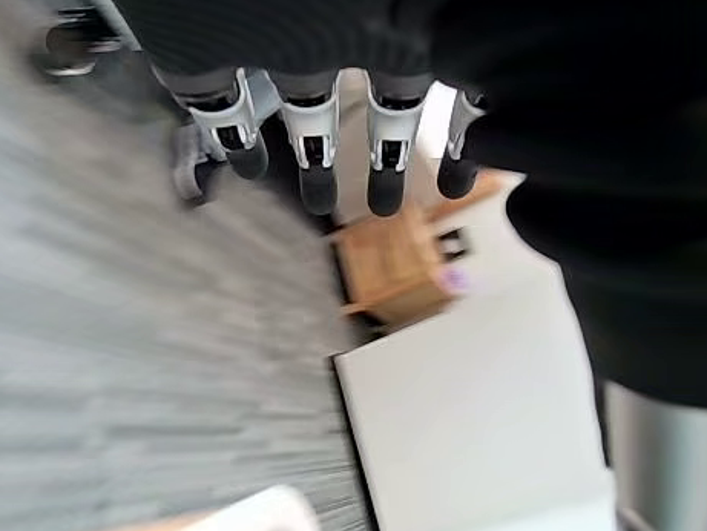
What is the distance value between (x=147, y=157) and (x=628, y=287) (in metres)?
1.183

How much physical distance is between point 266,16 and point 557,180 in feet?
0.173

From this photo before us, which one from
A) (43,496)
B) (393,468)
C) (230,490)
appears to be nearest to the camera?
(43,496)

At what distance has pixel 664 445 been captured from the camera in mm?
67

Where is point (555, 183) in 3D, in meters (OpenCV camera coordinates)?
(0.028, -0.011, 0.065)

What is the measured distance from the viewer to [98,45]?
3.261ft

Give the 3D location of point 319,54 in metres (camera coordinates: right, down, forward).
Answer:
(-0.006, -0.039, 0.088)

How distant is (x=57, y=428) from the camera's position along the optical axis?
68.0 centimetres

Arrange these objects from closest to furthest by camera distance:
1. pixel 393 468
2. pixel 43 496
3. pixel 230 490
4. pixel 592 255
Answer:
pixel 592 255
pixel 43 496
pixel 230 490
pixel 393 468

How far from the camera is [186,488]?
2.747ft

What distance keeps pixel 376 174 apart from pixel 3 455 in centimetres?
66.2

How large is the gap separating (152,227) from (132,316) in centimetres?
22.6

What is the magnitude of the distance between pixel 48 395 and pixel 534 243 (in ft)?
2.591

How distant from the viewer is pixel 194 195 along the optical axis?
3.889ft

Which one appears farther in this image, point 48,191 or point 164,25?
point 48,191

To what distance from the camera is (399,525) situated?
1275mm

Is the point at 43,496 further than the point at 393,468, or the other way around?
the point at 393,468

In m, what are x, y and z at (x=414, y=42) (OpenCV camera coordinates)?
(0.010, -0.035, 0.076)

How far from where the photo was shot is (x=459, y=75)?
0.231 feet

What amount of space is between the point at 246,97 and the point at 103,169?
95.3 cm

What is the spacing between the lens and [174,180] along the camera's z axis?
115.7cm

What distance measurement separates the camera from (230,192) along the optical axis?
1392 millimetres

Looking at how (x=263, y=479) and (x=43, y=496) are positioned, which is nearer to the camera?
(x=43, y=496)
